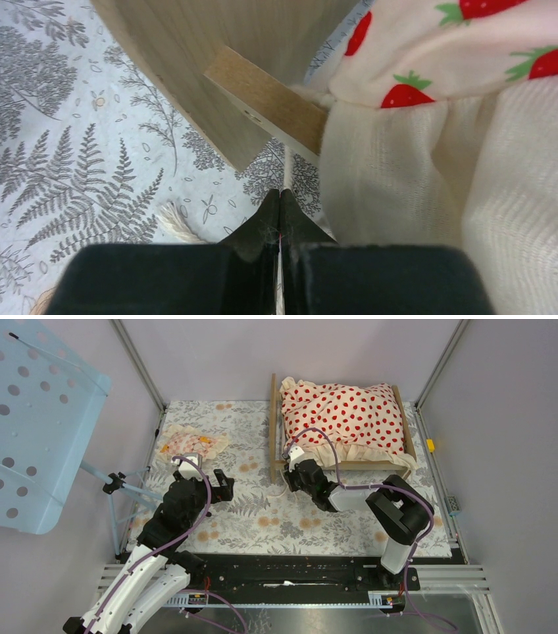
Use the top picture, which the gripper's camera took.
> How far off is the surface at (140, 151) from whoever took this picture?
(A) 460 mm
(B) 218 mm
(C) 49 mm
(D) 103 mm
(B)
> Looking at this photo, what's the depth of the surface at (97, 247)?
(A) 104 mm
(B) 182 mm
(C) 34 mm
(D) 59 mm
(C)
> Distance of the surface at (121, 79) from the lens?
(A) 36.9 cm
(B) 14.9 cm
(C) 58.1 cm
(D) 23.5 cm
(D)
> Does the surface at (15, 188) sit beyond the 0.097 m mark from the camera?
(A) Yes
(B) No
(A)
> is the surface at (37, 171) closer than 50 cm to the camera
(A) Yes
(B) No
(A)
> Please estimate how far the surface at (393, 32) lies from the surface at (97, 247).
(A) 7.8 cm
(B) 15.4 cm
(A)
